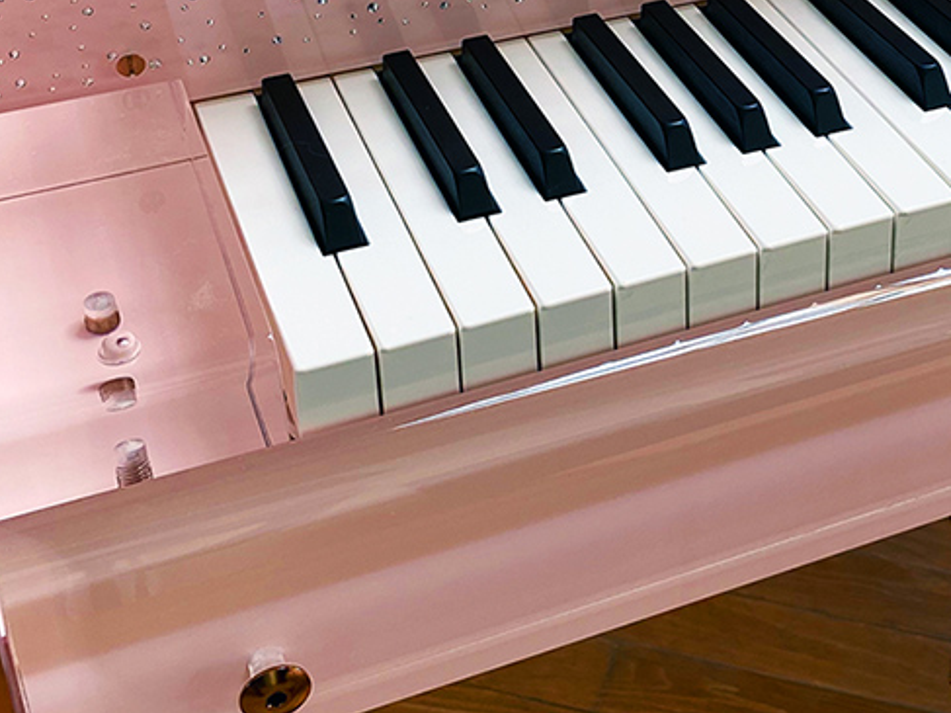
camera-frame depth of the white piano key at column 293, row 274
I'd say 81.6 cm.

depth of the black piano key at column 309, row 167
I'd say 85.2 cm.

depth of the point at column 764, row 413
I'd say 97.3 cm.

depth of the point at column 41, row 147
I'd say 88.8 cm.

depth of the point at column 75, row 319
I'd say 82.1 cm.

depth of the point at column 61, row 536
I'd say 85.7 cm.

